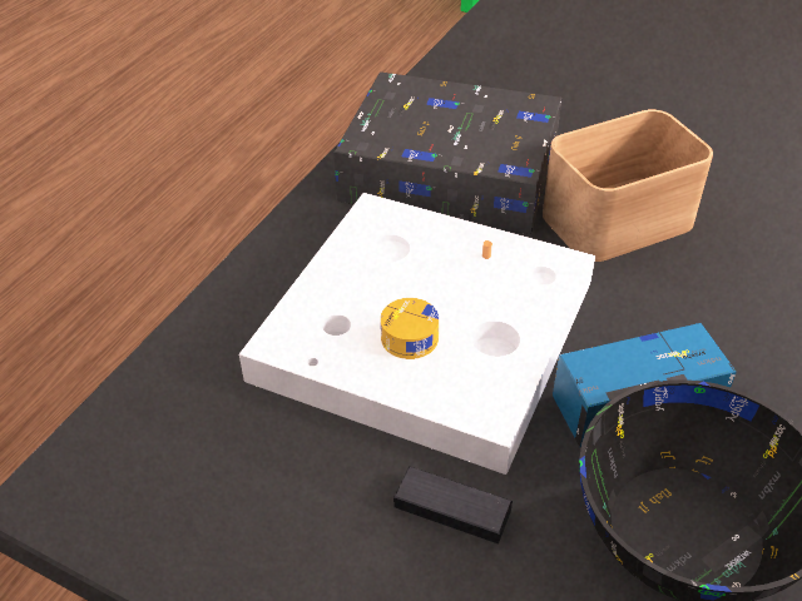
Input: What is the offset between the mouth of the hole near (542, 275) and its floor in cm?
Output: 0.6
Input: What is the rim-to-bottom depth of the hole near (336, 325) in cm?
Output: 1.6
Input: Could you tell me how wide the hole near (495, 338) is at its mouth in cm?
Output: 3.1
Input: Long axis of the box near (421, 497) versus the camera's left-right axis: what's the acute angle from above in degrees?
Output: 22
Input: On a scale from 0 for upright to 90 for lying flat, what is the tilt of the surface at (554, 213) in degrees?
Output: 0
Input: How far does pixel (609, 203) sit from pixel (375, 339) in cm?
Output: 19.2
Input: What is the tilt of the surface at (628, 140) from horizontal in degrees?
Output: 90
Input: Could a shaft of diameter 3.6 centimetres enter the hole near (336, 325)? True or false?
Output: False.
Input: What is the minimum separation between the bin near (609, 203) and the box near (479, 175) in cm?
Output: 0.4
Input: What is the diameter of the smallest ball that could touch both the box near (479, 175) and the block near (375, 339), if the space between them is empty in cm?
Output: 1.6
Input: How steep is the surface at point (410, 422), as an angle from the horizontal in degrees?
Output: 90
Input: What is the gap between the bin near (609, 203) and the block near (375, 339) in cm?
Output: 2.3
